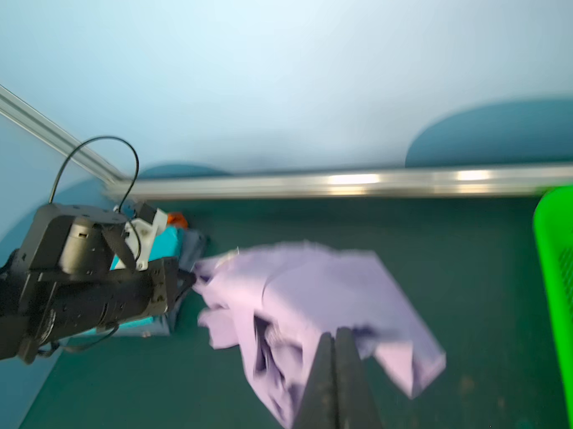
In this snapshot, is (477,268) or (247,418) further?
(247,418)

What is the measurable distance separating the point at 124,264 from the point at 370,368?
0.36 m

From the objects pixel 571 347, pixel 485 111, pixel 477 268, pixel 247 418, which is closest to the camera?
pixel 571 347

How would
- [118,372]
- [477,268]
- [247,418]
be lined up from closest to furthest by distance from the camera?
[477,268] → [247,418] → [118,372]

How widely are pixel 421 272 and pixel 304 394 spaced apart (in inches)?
17.81

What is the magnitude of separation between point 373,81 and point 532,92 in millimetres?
208

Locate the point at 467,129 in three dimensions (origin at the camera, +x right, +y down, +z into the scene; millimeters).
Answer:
(279, -122, 390)

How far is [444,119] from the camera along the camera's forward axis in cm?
38.4

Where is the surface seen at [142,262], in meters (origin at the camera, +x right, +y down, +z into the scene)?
(-0.181, 0.055, 0.400)

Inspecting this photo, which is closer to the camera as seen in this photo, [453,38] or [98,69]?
[453,38]

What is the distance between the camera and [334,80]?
15.33 inches

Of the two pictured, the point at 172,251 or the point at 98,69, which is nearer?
the point at 98,69

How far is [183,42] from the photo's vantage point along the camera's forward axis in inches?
16.40

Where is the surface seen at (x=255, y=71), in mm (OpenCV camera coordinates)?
(-43, -202, 420)

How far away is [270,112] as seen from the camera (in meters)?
0.48

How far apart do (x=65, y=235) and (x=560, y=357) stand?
0.53 m

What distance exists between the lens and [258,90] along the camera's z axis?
44.7cm

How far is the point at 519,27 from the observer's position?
26.4cm

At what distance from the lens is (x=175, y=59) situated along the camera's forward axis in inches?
17.56

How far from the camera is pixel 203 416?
0.52m

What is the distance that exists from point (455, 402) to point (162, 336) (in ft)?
1.79

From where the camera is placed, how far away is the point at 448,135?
1.336ft

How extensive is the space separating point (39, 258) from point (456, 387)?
50.2cm
